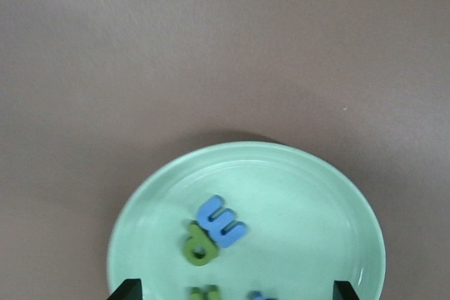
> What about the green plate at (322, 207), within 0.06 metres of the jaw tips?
no
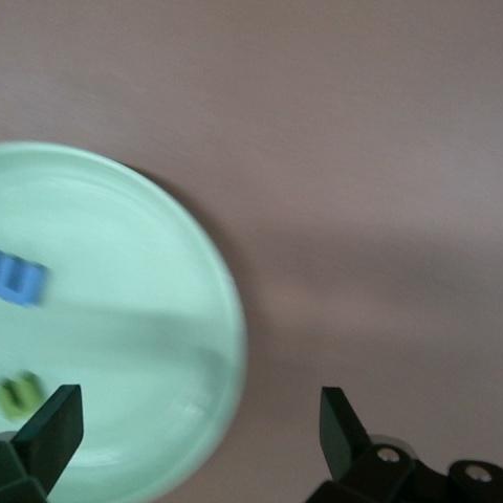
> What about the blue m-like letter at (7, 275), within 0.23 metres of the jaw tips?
yes
